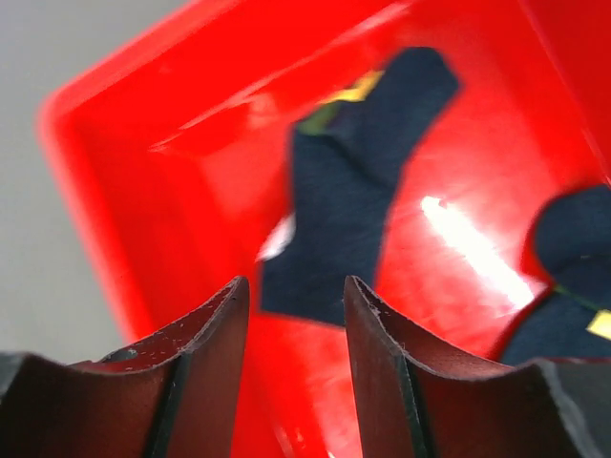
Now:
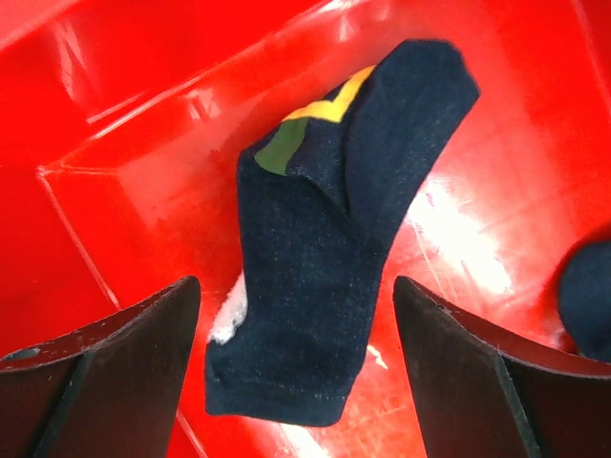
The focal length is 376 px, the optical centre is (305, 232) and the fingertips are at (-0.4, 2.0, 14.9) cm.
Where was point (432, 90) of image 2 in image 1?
[423, 80]
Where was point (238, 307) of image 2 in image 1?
[285, 234]
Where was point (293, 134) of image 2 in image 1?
[327, 111]
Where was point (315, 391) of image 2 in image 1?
[336, 300]
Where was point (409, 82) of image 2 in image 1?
[406, 75]
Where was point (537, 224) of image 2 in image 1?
[515, 183]
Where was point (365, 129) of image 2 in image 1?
[375, 104]
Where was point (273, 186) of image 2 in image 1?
[312, 148]
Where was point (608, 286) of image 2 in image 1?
[571, 228]
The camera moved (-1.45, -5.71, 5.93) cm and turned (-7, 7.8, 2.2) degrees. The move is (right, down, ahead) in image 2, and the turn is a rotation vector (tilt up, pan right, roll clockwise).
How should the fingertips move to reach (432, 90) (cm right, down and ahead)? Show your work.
In image 1: (423, 80)
Lens distortion: small
Without the rotation = (423, 80) rotated by (7, -7.8, -2.2) degrees = (367, 26)
Parallax in x = 367 - 432 = -65 px
Pixels from centre = 367 - 305 = 62 px
Depth = (focal length * move right - pixels from centre * move ahead) / parallax = (376 * (-1.45) - 62 * 5.93) / (-65) = (-545.2 - 367.66) / (-65) = -912.86 / (-65) = 14.0 cm
Right of the camera = (x - centre x) * depth / focal length = (432 - 305) * 14.0 / 376 = 4.7 cm
Down from the camera = (y - centre y) * depth / focal length = (90 - 232) * 14.0 / 376 = -5.3 cm
Offset = (right, down, depth) - fingertips = (4.7, -5.3, 14.0) - (-0.4, 2.0, 14.9) = (5.1, -7.3, -0.9) cm
Between the fingers? no
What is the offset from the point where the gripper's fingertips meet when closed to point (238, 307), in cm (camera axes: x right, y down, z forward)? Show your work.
In image 1: (285, 234)
Lens distortion: small
Without the rotation = (285, 234) rotated by (7, -7.8, -2.2) degrees = (232, 189)
Parallax in y = 189 - 307 = -118 px
Pixels from centre = 189 - 232 = -43 px
Depth = (focal length * move down - pixels from centre * move ahead) / parallax = (376 * (-5.71) - (-43) * 5.93) / (-118) = (-2146.96 - (-254.99)) / (-118) = -1891.97 / (-118) = 16.0 cm
Right of the camera = (x - centre x) * depth / focal length = (238 - 305) * 16.0 / 376 = -2.9 cm
Down from the camera = (y - centre y) * depth / focal length = (307 - 232) * 16.0 / 376 = 3.2 cm
Offset = (right, down, depth) - fingertips = (-2.9, 3.2, 16.0) - (-0.4, 2.0, 14.9) = (-2.5, 1.2, 1.1) cm
Between the fingers? maybe
